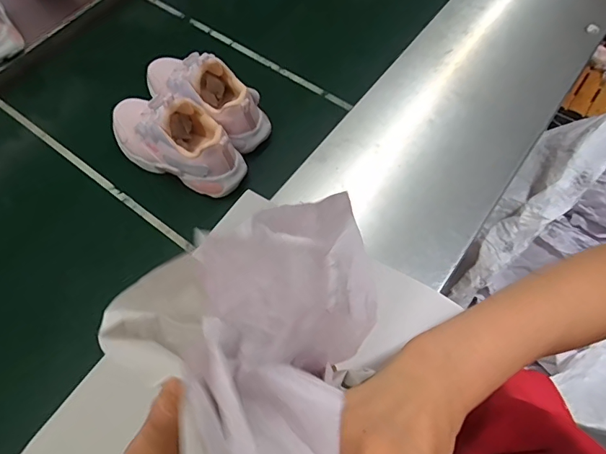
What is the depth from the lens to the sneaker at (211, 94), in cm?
61.9
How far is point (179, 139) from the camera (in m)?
0.551
